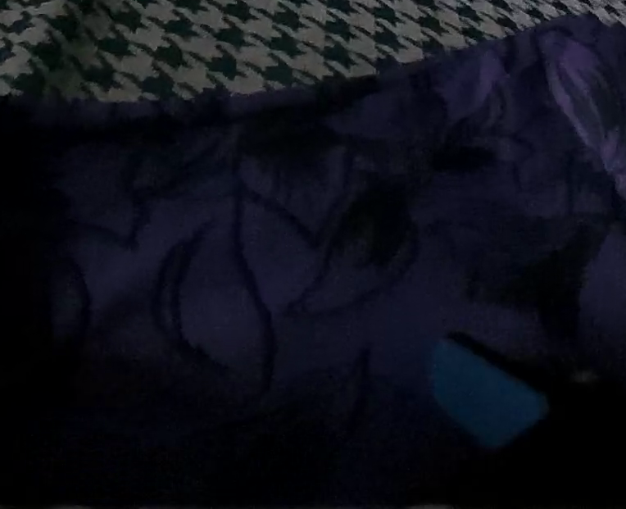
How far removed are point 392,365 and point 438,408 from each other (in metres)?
0.018

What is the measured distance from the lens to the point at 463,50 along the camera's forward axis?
0.808ft

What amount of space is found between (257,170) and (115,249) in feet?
0.180

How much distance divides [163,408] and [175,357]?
0.048ft

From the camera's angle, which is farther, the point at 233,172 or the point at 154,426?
the point at 233,172

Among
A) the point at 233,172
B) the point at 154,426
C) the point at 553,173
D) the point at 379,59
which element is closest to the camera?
the point at 154,426

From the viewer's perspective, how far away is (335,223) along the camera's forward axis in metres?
0.194

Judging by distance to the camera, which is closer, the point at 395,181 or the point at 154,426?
the point at 154,426

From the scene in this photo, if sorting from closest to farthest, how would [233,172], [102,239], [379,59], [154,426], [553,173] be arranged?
[154,426], [102,239], [233,172], [553,173], [379,59]

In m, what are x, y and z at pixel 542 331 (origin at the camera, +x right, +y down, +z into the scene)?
(0.074, 0.025, 0.186)

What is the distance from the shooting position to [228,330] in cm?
16.5

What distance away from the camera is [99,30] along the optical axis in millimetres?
242

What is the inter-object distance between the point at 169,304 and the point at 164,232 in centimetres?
2.5

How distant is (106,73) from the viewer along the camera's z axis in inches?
9.03

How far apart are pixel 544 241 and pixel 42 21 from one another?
22.0 cm

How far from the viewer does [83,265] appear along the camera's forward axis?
0.541 feet

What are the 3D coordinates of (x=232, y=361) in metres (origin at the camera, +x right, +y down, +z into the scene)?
(-0.021, 0.028, 0.160)

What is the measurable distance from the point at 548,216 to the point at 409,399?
3.68 inches

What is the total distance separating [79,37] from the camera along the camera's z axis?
23.4 centimetres

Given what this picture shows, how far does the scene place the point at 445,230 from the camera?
0.661ft

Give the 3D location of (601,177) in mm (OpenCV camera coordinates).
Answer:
(116, -28, 225)

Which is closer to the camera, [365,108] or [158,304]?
[158,304]

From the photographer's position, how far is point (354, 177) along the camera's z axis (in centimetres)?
20.6
